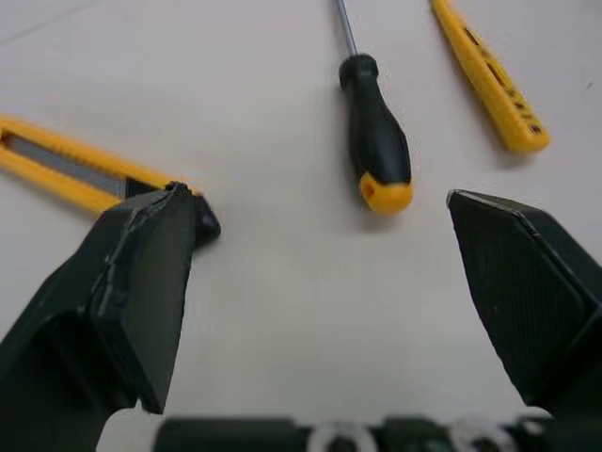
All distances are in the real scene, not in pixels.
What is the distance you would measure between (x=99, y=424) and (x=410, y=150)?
17.3 cm

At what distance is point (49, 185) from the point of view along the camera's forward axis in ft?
0.647

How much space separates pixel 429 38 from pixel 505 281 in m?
0.205

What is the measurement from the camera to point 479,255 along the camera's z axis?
3.31 inches

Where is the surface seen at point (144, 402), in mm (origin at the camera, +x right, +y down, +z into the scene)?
(-28, 32, 65)

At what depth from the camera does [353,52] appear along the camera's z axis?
8.90 inches

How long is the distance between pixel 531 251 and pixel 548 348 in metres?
0.017

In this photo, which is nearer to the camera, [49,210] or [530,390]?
[530,390]

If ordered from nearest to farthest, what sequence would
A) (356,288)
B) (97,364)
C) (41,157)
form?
(97,364) → (356,288) → (41,157)

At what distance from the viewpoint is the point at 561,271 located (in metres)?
0.059

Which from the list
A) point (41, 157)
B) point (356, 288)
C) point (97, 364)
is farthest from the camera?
point (41, 157)

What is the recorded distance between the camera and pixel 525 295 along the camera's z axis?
0.067 meters

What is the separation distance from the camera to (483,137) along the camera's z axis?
0.620 ft

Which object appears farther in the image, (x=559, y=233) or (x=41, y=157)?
(x=41, y=157)

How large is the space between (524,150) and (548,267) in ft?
0.470

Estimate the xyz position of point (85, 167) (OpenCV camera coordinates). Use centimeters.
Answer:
(-11.9, -3.2, 20.0)

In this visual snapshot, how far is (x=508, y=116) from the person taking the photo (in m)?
0.184

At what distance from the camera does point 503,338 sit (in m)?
0.074

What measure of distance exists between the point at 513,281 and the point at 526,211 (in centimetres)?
1.4

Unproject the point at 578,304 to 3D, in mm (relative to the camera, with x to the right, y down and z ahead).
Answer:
(42, 12, 55)

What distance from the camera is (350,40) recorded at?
9.14 inches

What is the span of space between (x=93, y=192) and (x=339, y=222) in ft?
0.420
